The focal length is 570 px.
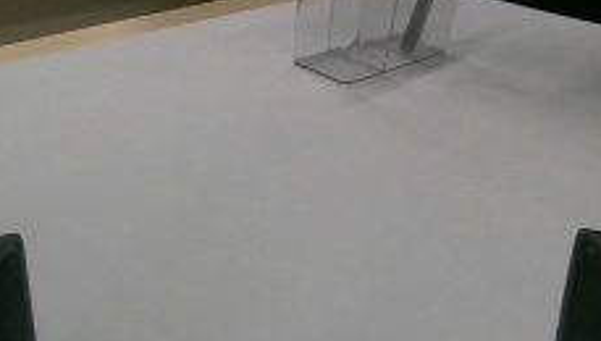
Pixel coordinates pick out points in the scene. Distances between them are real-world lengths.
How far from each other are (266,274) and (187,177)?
3.35 inches

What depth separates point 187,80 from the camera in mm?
406

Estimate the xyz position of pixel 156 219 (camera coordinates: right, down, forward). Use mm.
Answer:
(-69, 23, 264)

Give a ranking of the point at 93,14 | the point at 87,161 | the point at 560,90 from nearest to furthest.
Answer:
1. the point at 87,161
2. the point at 560,90
3. the point at 93,14

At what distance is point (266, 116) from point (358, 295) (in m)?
0.165

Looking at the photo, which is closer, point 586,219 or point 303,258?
point 303,258

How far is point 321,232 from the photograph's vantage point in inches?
10.56

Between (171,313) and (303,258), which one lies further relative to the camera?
(303,258)

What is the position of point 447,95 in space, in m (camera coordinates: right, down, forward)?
(0.102, -0.052, 0.419)

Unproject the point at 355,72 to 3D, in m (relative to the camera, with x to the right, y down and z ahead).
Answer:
(0.038, -0.069, 0.420)

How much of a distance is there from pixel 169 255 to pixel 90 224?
0.145 ft

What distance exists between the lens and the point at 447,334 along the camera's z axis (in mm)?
221

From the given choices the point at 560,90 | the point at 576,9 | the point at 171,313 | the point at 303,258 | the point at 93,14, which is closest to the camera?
the point at 171,313

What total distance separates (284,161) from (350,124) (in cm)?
6.7

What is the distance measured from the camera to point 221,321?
21.3cm

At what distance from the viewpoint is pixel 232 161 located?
12.40 inches

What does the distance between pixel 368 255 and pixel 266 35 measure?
0.294 m

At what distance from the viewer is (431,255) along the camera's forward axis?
26.1cm

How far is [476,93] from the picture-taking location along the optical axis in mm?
429

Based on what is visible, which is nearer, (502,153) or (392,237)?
(392,237)

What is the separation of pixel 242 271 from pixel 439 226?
0.102 meters

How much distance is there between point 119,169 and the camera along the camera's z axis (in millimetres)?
297

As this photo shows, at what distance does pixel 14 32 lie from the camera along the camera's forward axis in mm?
1474
